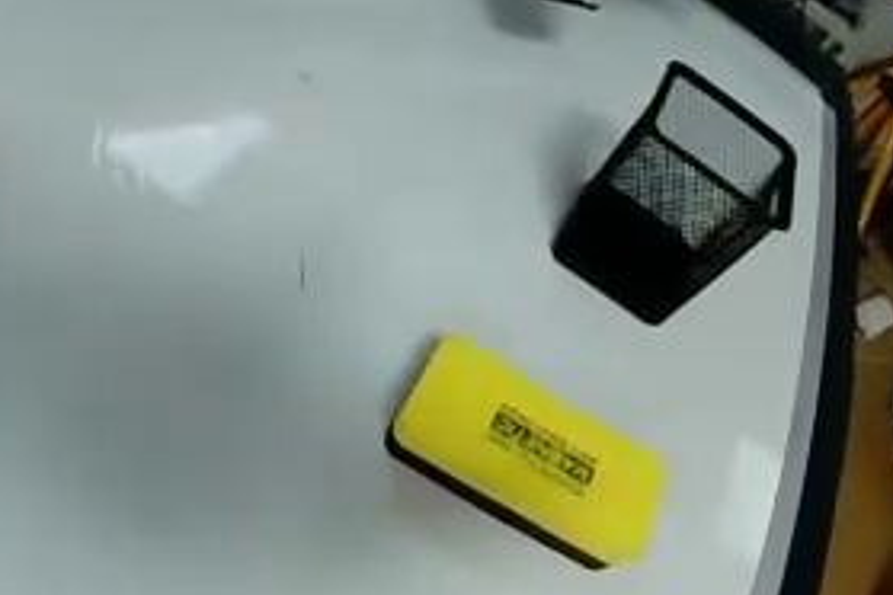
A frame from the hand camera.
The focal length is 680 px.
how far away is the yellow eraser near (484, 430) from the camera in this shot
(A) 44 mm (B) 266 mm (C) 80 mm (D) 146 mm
B
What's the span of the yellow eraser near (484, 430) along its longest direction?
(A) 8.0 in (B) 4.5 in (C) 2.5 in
B
